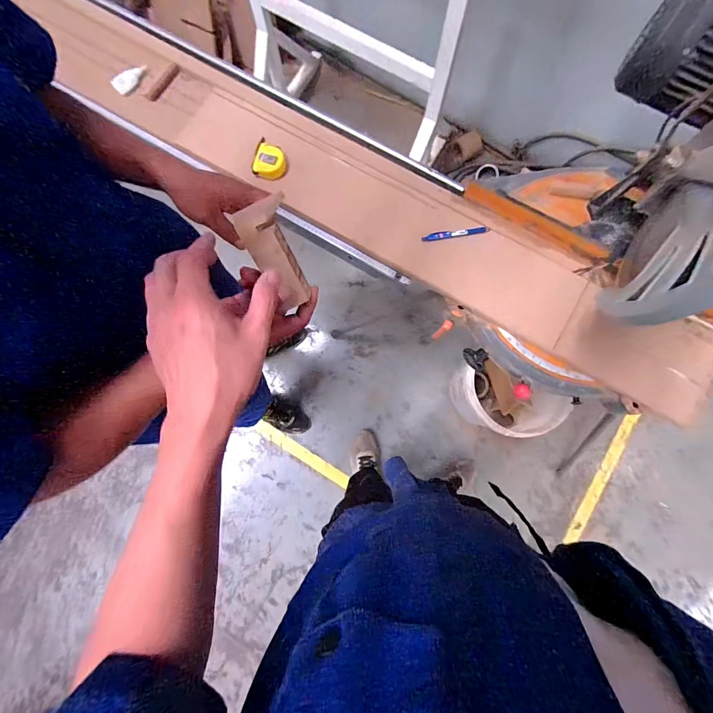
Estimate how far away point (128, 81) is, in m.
0.799
